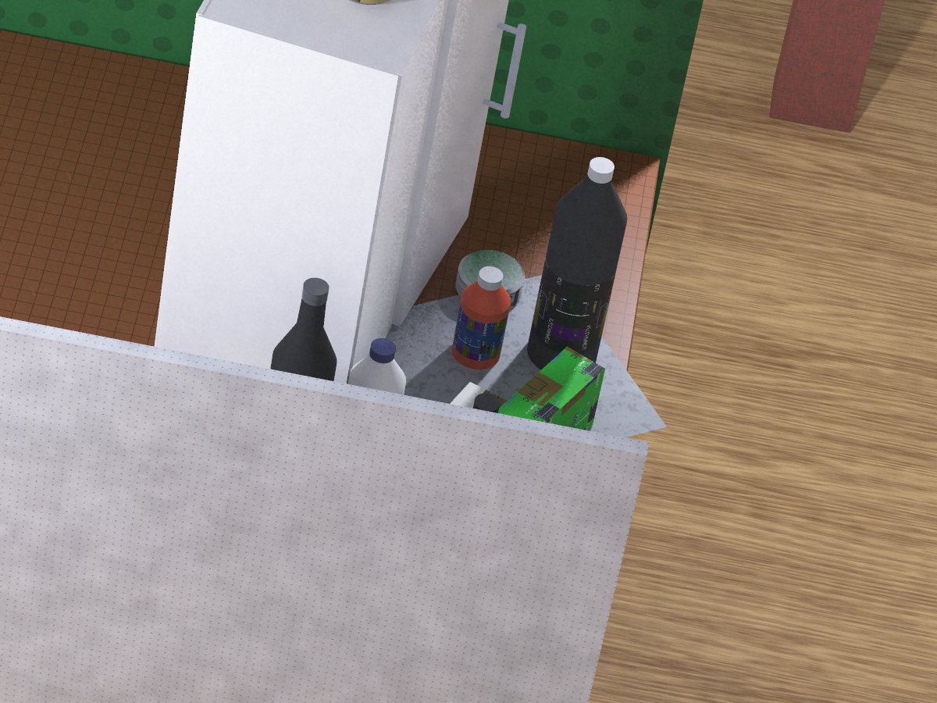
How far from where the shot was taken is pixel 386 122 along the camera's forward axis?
4916 millimetres

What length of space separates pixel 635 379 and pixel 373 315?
1142 mm

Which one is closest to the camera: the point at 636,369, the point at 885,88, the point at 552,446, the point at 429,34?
the point at 552,446

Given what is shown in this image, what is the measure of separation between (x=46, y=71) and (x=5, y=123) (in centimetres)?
12.1

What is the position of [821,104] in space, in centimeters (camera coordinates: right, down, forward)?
(55.1, -38.6, 675.2)

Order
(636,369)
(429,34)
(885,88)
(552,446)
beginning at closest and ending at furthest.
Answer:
(552,446) → (429,34) → (636,369) → (885,88)

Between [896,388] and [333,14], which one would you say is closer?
[333,14]

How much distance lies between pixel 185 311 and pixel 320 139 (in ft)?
1.140

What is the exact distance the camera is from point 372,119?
4.919 m

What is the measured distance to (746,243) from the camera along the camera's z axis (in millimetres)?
6558

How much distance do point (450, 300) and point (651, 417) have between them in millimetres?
307

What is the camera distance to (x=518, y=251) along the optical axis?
217.94 inches

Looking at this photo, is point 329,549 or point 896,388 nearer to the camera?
point 329,549

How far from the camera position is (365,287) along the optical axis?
5.090 m

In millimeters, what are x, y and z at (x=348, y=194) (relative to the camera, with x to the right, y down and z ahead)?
(-138, -182, 5001)

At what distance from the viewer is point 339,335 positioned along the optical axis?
5146mm

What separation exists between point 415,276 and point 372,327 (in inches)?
6.44

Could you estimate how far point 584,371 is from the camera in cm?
524.3

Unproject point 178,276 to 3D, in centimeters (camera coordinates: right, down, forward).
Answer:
(-34.6, -9.0, 515.9)

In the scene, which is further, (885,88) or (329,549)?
(885,88)

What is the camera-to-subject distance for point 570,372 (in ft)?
17.188

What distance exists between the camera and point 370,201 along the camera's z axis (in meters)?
4.998

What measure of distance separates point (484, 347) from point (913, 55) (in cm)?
182.2
